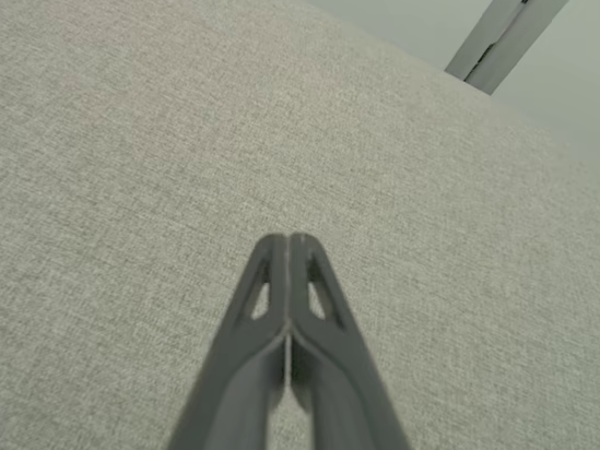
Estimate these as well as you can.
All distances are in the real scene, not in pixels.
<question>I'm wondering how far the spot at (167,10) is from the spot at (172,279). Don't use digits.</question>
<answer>seven inches</answer>
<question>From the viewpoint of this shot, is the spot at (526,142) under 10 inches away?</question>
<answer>nope</answer>
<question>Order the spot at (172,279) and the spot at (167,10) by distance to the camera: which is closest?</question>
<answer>the spot at (172,279)</answer>
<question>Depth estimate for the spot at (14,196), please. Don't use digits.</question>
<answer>seven inches</answer>
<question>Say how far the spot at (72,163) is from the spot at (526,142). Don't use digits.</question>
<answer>twelve inches</answer>
